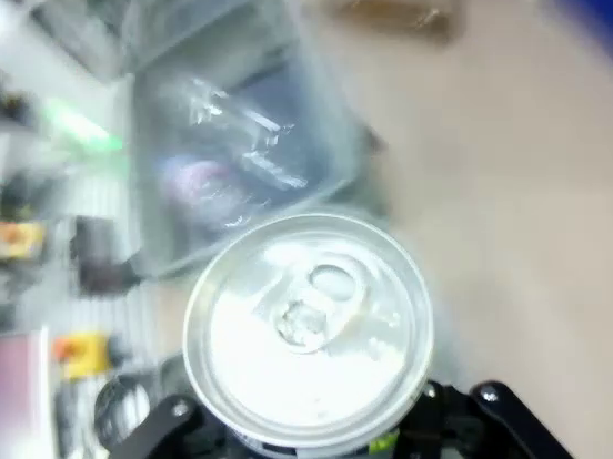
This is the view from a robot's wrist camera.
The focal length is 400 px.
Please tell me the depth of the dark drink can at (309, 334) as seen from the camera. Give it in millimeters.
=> 89 millimeters.
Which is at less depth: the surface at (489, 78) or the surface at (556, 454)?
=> The surface at (556, 454).
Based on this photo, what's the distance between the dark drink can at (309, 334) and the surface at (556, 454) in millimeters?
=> 67 millimeters.
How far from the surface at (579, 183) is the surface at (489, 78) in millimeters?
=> 154 millimeters.
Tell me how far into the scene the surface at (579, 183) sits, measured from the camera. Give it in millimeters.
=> 312 millimeters.
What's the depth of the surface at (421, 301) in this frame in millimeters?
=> 88 millimeters.
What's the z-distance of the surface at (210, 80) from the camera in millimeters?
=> 495 millimeters.
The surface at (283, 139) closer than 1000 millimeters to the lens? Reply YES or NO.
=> YES.
